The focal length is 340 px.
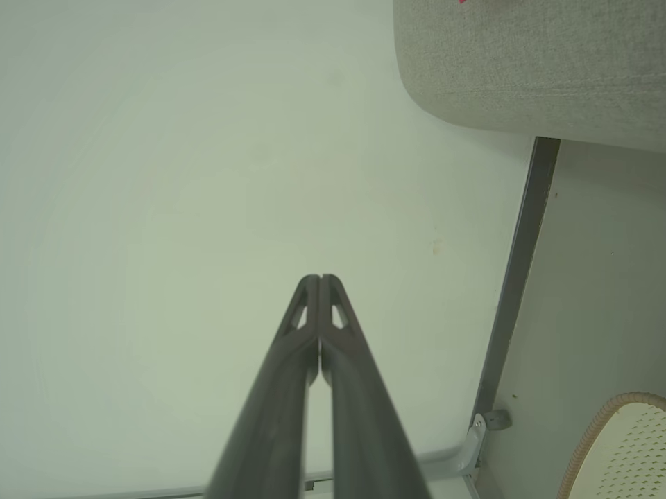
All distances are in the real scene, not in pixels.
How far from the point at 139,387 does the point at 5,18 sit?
0.65 meters

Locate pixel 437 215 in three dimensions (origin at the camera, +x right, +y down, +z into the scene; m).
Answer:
(0.195, -0.063, 0.634)

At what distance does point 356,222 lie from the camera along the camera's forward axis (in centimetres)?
62.0

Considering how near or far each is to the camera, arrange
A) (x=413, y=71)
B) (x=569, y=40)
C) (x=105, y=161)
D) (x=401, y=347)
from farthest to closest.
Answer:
(x=401, y=347) > (x=105, y=161) > (x=413, y=71) > (x=569, y=40)

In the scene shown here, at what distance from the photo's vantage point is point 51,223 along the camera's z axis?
0.55 m

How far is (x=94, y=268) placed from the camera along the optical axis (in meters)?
0.59

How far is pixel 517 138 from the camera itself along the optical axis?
1.962 ft

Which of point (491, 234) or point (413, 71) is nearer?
point (413, 71)

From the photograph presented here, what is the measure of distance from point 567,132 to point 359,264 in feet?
1.43

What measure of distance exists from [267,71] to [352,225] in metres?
0.27

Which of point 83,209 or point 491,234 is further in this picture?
point 491,234

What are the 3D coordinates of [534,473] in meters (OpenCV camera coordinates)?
(0.446, 0.493, 0.693)

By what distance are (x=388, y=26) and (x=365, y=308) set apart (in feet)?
1.57

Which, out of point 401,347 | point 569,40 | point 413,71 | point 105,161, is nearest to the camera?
point 569,40

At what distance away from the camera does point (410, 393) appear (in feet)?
2.66

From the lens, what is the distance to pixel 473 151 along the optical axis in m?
0.59

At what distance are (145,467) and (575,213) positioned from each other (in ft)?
3.59

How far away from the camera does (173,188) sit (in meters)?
0.56

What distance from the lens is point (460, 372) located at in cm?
80.2

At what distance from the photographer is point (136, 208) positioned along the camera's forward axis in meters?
0.56

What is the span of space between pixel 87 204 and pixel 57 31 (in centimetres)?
23.7

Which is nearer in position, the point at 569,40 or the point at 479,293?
the point at 569,40

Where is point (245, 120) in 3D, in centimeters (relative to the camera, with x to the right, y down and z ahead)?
(-13.1, -19.4, 53.2)
